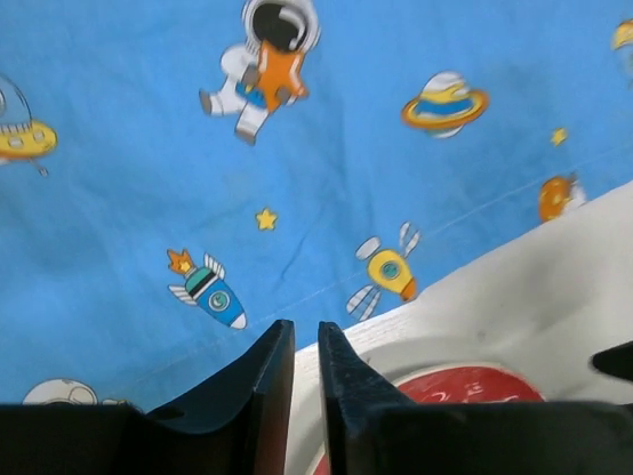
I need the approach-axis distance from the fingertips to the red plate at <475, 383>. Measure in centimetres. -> 5.5 centimetres in the pointing direction.
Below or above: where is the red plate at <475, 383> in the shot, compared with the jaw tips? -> In the shot, the red plate at <475, 383> is below the jaw tips.
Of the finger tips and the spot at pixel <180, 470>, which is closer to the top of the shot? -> The finger tips are nearer the top of the shot than the spot at pixel <180, 470>.
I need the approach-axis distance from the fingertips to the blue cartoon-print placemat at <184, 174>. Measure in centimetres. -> 10.7 centimetres in the pointing direction.
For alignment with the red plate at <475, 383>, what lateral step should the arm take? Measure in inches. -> That's 4.4 inches right.
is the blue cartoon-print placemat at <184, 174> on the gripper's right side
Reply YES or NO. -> NO.
